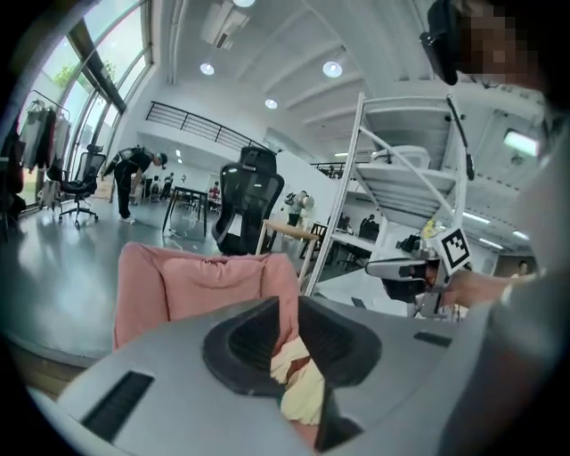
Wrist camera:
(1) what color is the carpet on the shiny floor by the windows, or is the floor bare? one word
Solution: bare
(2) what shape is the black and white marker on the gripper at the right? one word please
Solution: square
(3) How far does the camera sit from the black office chair @ (248, 200)?
Solution: Its depth is about 0.98 m.
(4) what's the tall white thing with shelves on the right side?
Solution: it's a white metal shelving rack.
